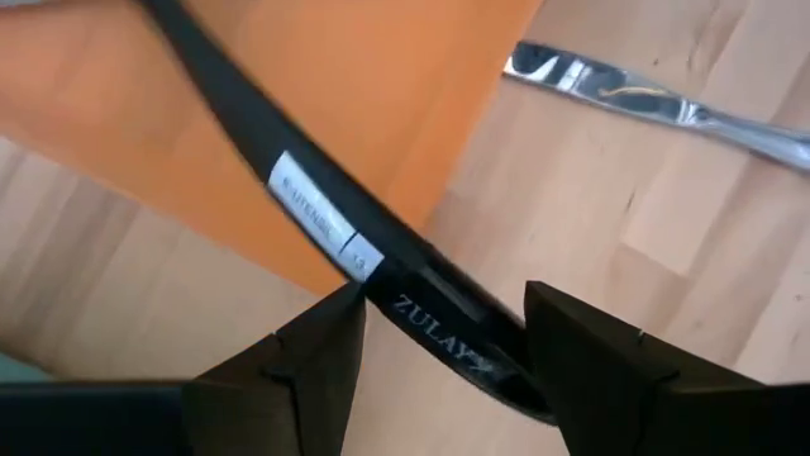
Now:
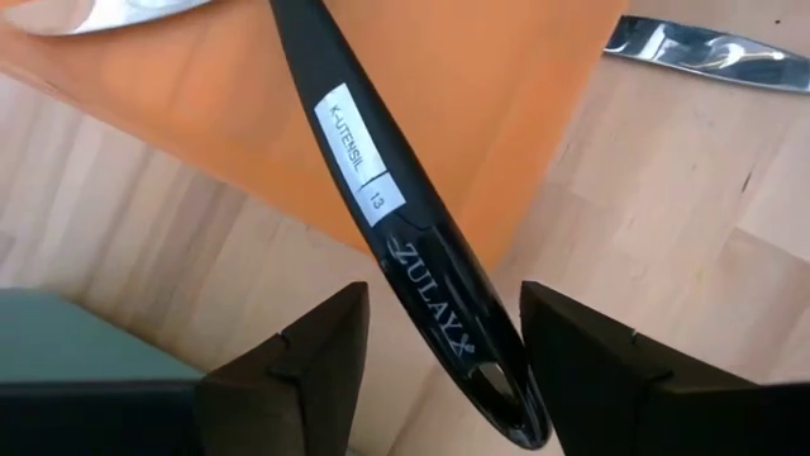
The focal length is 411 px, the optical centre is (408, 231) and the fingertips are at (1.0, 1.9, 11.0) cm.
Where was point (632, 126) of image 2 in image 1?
[532, 145]
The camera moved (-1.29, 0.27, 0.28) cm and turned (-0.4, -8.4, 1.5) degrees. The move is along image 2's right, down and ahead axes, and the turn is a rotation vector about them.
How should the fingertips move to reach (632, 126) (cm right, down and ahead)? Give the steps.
Same point in image 1: (532, 145)
Lens distortion: small
Corrected for the turn = (532, 145) rotated by (0.4, 8.4, -1.5) degrees = (599, 133)
Shift in x = 599 - 632 = -33 px
Pixels from centre = 599 - 408 = 191 px
Depth = (focal length * move right - pixels from centre * move ahead) / shift = (411 * (-1.29) - 191 * 0.28) / (-33) = (-530.19 - 53.48) / (-33) = -583.67 / (-33) = 17.7 cm
Right of the camera = (x - centre x) * depth / focal length = (632 - 408) * 17.7 / 411 = 9.6 cm
Down from the camera = (y - centre y) * depth / focal length = (126 - 231) * 17.7 / 411 = -4.5 cm
Offset = (right, down, depth) - fingertips = (9.6, -4.5, 17.7) - (1.0, 1.9, 11.0) = (8.6, -6.4, 6.7) cm
Between the fingers? no
